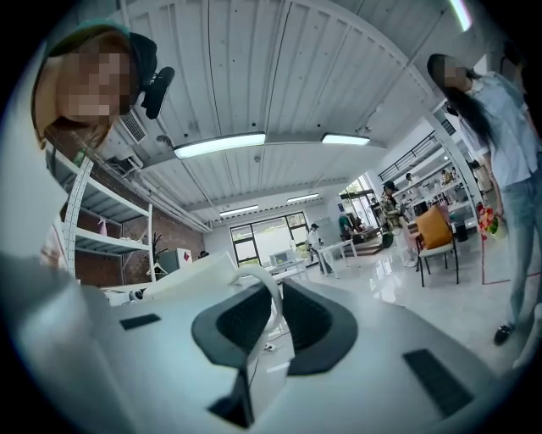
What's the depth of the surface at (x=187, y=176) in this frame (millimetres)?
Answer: 2279 mm
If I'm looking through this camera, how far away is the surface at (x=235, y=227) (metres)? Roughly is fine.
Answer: 4.86 m
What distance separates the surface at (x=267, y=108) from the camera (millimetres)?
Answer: 1503 mm
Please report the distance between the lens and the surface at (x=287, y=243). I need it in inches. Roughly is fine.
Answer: 192 in
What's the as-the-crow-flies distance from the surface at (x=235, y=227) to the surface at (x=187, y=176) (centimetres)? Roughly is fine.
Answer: 288 cm
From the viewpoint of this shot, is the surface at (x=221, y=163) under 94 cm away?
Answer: no
